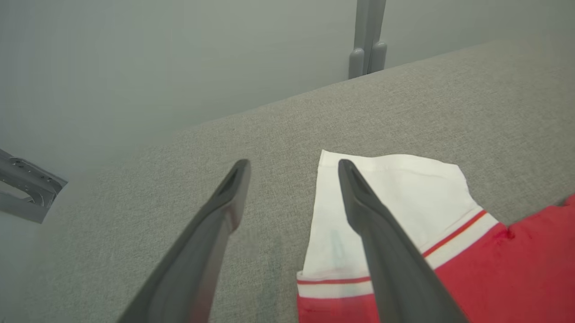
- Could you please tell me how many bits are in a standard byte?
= Eight bits
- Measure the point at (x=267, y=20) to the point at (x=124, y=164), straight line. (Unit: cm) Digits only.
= 39.3
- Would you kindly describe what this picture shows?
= Two dark gripper fingers reach over a white and red cloth lying on a grey, textured surface, with a plain, pale grey background behind it.
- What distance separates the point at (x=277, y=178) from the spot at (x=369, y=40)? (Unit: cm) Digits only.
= 51.3
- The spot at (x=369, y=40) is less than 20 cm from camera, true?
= no
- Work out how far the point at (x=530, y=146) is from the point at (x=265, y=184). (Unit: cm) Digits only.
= 26.7
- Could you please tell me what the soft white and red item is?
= A piece of cloth
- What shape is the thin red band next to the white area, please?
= A long, narrow strip
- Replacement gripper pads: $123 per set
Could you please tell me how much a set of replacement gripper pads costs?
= $123
